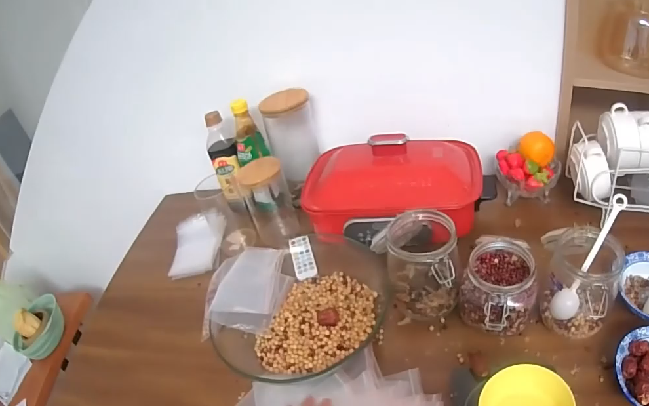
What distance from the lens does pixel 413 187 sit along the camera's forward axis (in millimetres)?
658

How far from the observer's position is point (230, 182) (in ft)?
2.848

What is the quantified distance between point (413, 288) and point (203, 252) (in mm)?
438

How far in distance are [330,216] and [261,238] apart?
0.181 meters

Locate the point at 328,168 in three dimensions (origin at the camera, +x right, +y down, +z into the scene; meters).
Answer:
(0.007, -0.066, 0.770)

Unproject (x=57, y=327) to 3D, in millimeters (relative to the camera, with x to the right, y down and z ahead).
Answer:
(-973, 360, 1154)

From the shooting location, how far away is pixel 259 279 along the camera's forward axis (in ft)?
2.119

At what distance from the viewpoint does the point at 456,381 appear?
482mm

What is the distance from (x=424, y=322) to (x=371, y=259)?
0.141 meters

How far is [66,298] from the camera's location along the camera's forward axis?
1.347 metres

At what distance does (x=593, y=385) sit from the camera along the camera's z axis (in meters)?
0.412

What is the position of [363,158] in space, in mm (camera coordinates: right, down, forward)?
(71, -82, 748)

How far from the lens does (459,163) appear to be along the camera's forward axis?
27.79 inches

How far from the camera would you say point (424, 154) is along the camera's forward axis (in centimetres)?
71.6

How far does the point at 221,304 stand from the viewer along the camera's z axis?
0.620m
